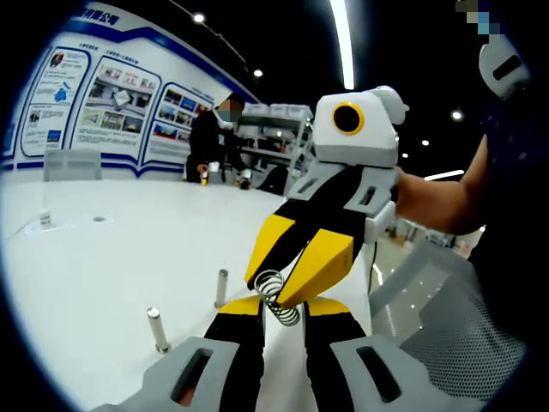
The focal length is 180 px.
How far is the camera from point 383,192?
11.1 cm

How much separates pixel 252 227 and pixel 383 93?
0.548m

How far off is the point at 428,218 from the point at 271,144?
2774 millimetres

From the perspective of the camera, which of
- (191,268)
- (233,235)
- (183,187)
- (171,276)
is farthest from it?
(183,187)

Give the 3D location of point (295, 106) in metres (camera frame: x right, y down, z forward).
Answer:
(0.232, -1.546, 2.353)

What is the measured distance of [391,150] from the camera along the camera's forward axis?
11.8cm

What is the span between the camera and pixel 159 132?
5.974 feet

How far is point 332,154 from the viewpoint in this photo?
0.501 feet

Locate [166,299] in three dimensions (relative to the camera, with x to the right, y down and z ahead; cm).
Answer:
(-14.9, 11.7, 18.6)

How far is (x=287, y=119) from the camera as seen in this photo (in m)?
2.405

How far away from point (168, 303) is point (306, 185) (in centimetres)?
22.0

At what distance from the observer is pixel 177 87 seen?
5.617 feet

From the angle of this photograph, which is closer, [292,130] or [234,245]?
[234,245]

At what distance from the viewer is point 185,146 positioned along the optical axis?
91.31 inches

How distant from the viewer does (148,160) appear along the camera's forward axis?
1842 mm

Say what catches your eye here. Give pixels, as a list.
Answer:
- spring (269, 287)

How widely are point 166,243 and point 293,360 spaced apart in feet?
1.061
